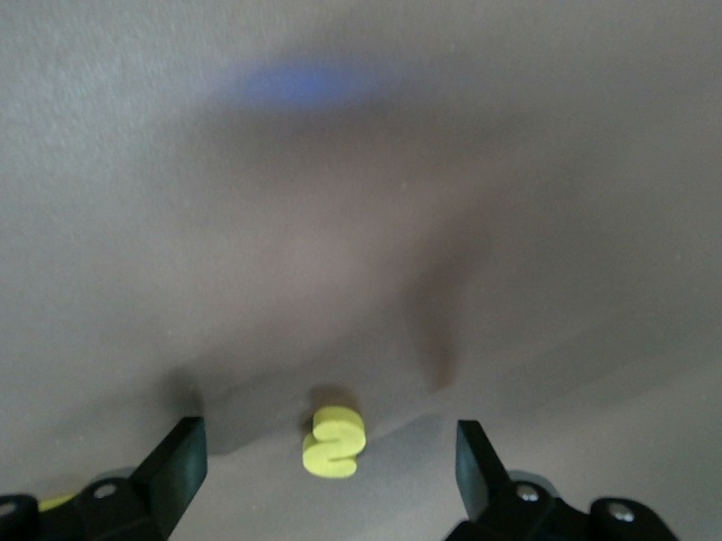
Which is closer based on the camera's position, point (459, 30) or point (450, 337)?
point (459, 30)

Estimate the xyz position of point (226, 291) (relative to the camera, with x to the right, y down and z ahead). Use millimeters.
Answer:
(-42, 6, 132)

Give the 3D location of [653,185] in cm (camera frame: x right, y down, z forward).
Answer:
(9.1, -2.7, 13.5)

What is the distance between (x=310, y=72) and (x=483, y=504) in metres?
0.12

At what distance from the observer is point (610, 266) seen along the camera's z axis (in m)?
0.14

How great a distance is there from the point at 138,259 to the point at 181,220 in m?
0.02

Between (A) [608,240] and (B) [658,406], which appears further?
(B) [658,406]

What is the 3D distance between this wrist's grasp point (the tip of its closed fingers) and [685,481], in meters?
0.15

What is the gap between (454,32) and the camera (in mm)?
114

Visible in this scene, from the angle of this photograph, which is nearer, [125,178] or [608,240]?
[125,178]

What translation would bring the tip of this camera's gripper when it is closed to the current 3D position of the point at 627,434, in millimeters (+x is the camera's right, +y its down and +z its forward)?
(116, 5, 8)

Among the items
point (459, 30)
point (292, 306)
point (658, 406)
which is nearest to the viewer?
point (459, 30)

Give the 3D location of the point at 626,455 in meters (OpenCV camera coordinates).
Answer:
(0.107, 0.075, 0.176)

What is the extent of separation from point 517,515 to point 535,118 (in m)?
0.10

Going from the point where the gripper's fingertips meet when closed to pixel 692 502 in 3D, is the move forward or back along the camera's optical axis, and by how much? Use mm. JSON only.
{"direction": "forward", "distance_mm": 26}

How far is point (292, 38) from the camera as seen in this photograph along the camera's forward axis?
0.363 feet

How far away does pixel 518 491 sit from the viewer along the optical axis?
10.5cm

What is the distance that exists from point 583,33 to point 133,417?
179 mm

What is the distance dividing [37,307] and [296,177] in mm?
86

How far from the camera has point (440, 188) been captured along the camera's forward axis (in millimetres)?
129

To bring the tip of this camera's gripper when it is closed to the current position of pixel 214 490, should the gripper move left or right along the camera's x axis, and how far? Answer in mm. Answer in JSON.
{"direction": "left", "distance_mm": 44}

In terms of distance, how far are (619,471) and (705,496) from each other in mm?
47

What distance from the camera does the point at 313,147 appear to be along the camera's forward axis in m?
0.12

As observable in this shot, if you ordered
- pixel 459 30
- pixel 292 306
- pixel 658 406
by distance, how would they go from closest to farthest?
pixel 459 30, pixel 292 306, pixel 658 406

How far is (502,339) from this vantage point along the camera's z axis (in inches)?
5.88

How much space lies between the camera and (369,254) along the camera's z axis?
133 mm

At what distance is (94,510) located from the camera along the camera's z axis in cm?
9.9
